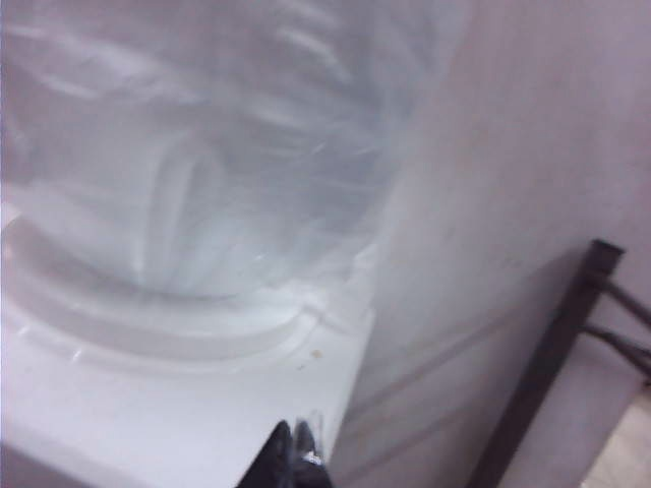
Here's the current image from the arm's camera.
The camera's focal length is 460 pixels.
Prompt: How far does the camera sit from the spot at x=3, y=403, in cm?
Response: 18.4 cm

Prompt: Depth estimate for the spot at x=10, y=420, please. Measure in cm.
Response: 17.9 cm

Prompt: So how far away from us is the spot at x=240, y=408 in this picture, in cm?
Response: 22.9 cm

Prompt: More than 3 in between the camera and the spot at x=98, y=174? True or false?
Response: true

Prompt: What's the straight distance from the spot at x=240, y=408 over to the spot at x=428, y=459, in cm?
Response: 31.1 cm

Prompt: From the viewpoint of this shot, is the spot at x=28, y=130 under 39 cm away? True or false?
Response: true

